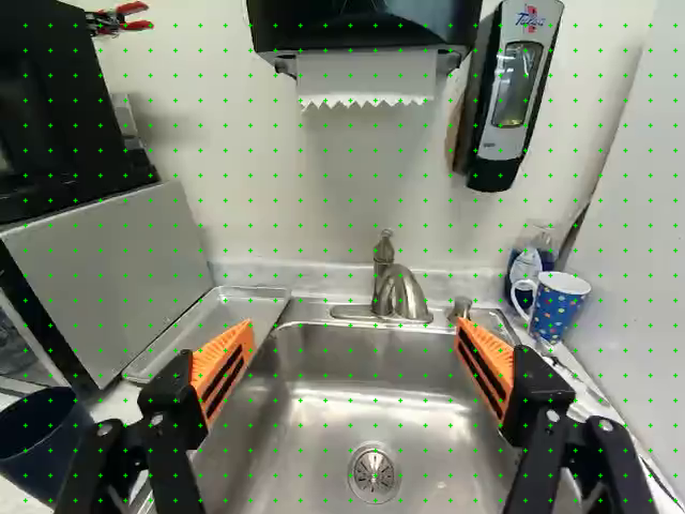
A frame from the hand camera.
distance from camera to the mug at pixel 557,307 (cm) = 51
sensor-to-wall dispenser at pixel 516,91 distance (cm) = 42
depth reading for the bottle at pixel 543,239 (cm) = 58
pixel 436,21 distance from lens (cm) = 31
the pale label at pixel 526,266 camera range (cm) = 58
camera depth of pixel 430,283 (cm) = 69
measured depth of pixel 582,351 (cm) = 54
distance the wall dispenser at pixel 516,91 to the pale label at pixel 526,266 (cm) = 35
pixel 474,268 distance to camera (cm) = 68
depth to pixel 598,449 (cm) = 9
